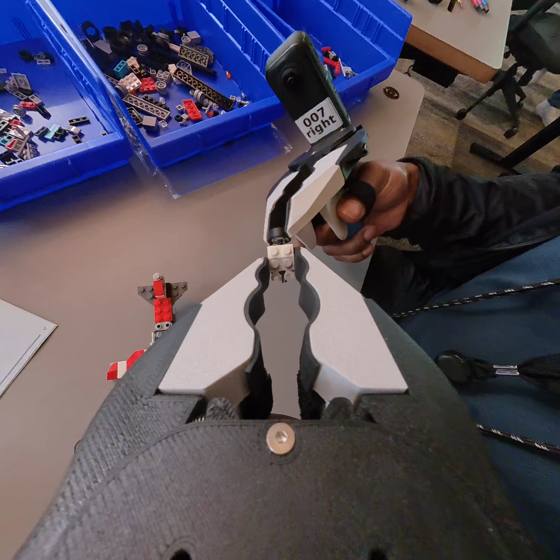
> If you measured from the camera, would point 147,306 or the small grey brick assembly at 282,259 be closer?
The small grey brick assembly at 282,259
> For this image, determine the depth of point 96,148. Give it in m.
0.256m
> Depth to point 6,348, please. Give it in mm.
228mm
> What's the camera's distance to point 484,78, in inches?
23.2in
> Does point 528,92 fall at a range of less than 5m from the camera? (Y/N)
Y
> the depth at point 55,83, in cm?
32.9cm
